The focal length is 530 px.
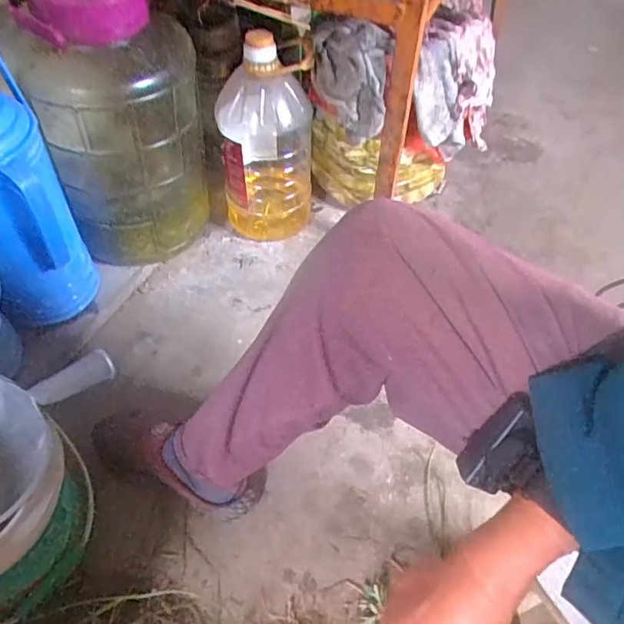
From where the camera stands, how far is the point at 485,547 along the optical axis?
1.136 ft

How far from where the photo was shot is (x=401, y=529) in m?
0.700

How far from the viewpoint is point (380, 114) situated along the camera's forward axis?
34.94 inches

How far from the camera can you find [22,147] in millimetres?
713

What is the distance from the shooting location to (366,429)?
785 millimetres

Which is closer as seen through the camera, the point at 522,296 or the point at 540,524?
the point at 540,524

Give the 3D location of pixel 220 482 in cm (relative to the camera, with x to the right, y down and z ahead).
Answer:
(-11.2, 20.9, 65.3)

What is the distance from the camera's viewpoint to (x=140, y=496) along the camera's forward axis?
724mm

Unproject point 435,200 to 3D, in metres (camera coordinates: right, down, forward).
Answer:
(0.260, -0.234, 1.123)

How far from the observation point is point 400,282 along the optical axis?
415 millimetres

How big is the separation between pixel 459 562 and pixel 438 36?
81.9cm

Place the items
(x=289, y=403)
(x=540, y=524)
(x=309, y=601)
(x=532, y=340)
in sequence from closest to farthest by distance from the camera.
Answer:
(x=540, y=524)
(x=532, y=340)
(x=289, y=403)
(x=309, y=601)

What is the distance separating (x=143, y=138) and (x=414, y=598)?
2.348 feet

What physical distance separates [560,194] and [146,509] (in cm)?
101.3

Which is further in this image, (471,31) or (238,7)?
(471,31)

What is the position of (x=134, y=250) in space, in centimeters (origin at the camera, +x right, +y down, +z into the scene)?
(-31.5, -11.0, 94.5)

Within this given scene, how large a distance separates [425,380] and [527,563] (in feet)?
0.491

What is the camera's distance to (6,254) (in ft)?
2.521

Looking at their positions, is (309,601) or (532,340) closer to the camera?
(532,340)

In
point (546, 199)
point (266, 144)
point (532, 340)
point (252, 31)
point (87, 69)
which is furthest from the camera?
point (546, 199)

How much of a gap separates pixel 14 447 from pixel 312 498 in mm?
370

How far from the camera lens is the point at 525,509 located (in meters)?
0.340

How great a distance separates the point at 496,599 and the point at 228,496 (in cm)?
41.8
